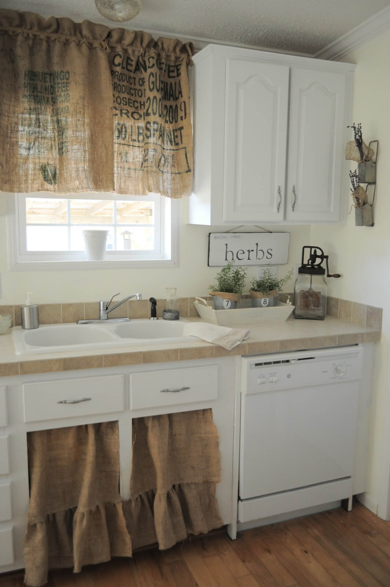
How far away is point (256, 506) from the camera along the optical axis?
2.31 meters

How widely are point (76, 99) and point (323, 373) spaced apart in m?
1.76

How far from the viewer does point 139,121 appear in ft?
8.17

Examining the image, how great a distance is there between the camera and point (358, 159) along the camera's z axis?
2482 millimetres

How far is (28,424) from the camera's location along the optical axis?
6.31ft

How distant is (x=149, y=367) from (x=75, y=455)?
1.56ft

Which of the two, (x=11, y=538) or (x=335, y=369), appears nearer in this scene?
(x=11, y=538)

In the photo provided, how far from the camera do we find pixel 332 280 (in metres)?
2.88

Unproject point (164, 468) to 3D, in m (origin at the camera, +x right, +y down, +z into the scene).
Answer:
(-0.13, 0.76, 2.12)

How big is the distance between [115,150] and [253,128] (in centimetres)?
70

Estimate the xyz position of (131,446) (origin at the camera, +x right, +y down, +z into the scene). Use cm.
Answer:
(-27, 65, 209)

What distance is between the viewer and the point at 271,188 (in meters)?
2.52

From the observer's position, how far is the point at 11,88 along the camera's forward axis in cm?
224

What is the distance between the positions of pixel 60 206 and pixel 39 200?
0.11 metres

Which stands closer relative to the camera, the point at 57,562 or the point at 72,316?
the point at 57,562

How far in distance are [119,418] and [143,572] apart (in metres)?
0.67

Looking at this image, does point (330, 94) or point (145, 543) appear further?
point (330, 94)

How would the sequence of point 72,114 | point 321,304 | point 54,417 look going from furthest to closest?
point 321,304 → point 72,114 → point 54,417

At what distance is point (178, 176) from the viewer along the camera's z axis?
8.48 feet

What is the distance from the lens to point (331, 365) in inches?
93.5

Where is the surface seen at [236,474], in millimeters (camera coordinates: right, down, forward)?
(192, 839, 2273)

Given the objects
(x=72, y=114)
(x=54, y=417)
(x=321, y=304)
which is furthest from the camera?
(x=321, y=304)

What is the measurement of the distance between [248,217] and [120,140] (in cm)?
75
